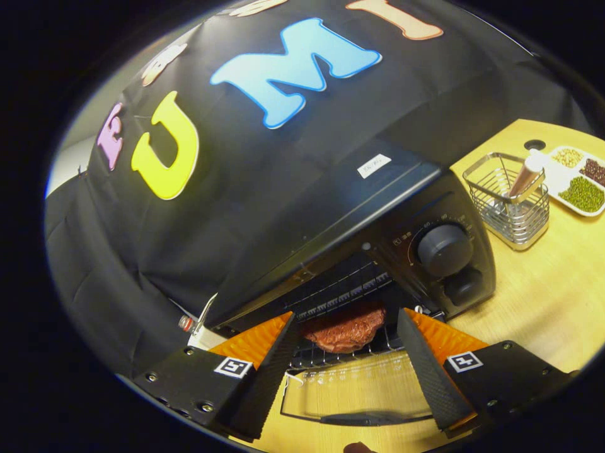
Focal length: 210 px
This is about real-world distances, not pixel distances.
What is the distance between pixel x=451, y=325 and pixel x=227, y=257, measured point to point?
62.7 cm.
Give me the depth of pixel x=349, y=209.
12.9 cm.
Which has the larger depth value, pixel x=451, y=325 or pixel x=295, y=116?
Pixel x=295, y=116.
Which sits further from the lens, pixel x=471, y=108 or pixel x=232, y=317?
Pixel x=471, y=108.
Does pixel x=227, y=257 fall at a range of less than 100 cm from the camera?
Yes.
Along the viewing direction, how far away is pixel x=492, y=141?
28.0 cm.
